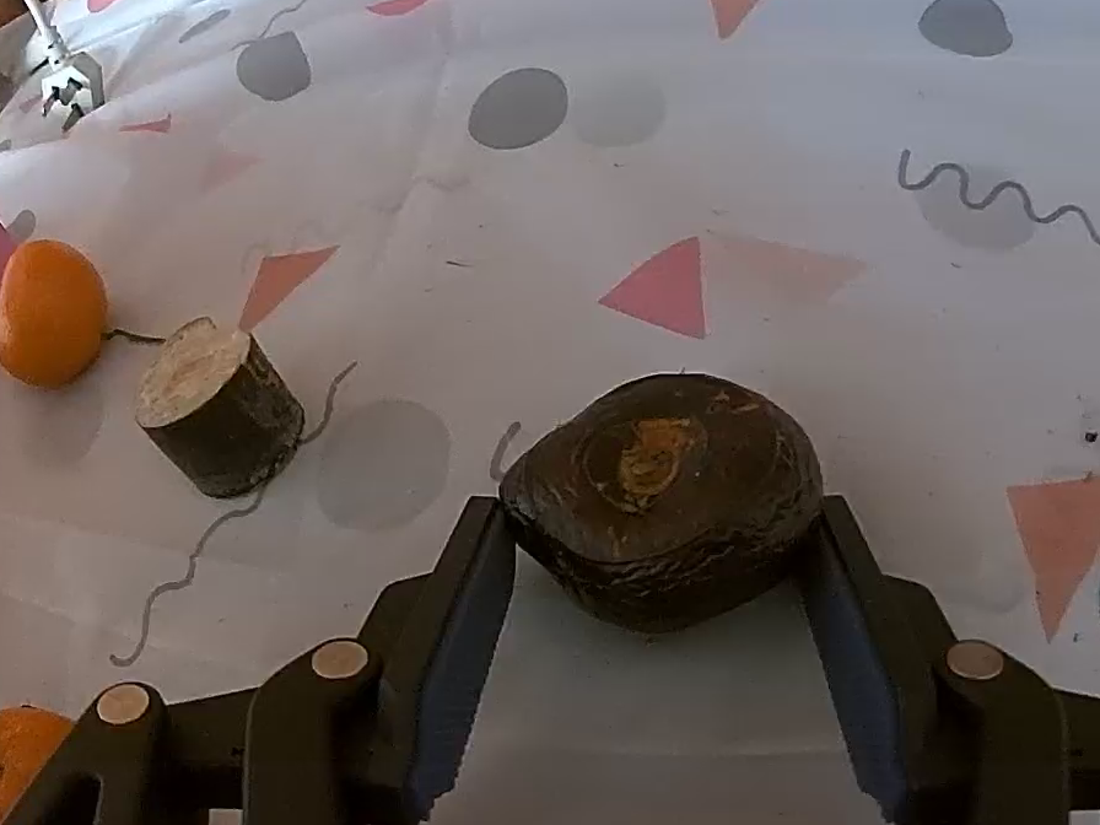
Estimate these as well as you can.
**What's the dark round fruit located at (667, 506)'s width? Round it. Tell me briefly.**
4 cm, roughly.

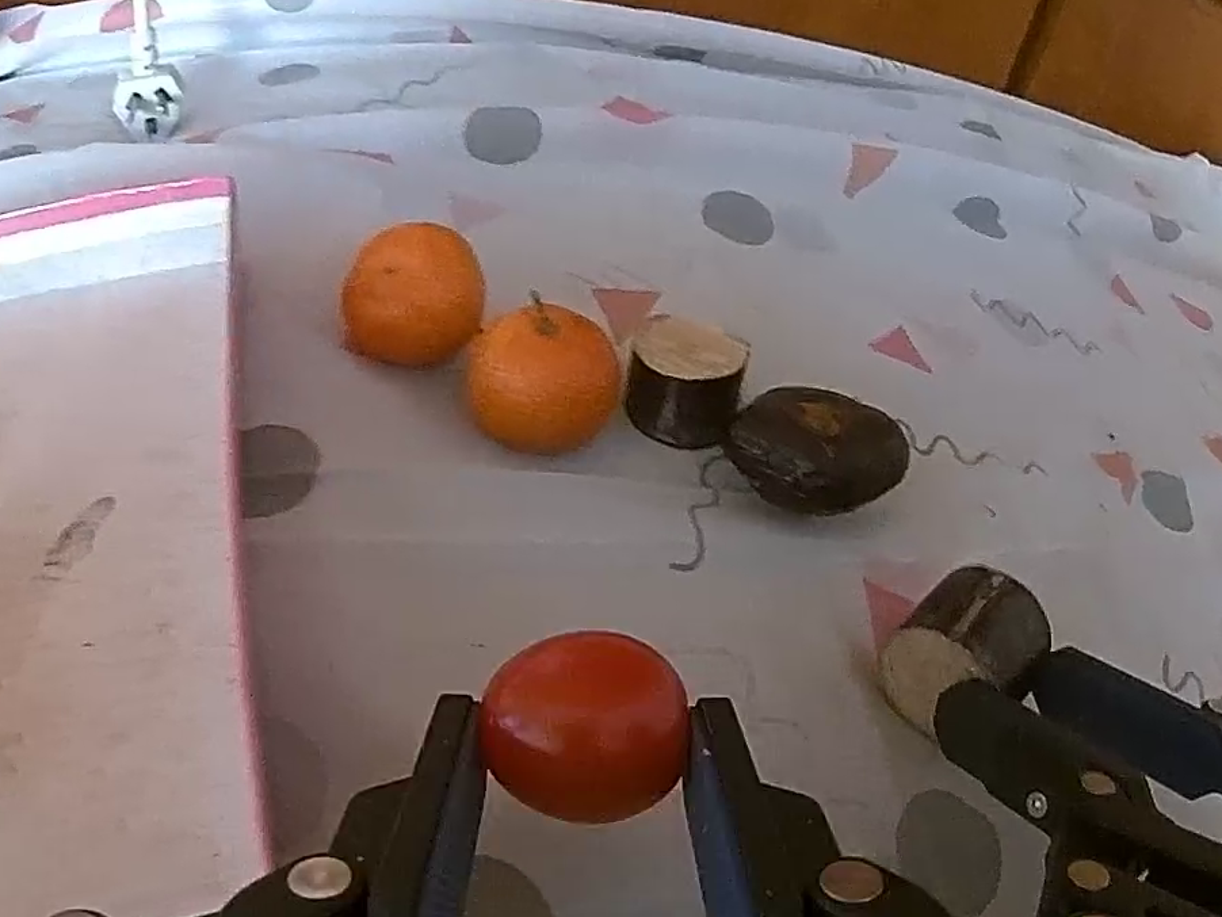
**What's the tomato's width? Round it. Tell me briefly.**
3 cm, roughly.

